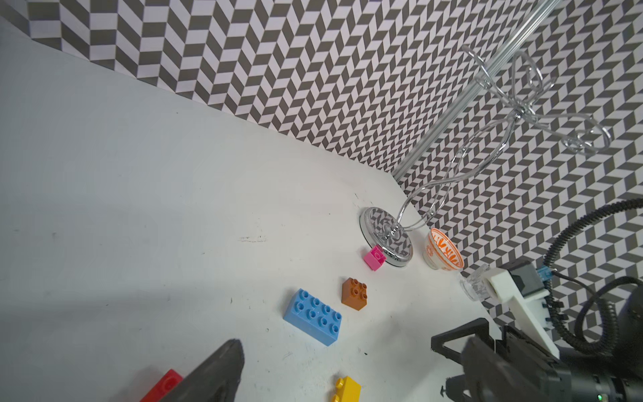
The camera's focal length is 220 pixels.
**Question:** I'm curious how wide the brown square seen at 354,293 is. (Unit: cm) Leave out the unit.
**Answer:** 3.7

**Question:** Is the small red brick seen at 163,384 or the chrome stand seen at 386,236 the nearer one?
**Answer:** small red brick

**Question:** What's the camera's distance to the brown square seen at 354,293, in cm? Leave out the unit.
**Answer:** 32.3

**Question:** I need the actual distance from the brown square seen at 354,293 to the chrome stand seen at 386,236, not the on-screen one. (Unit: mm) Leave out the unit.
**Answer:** 192

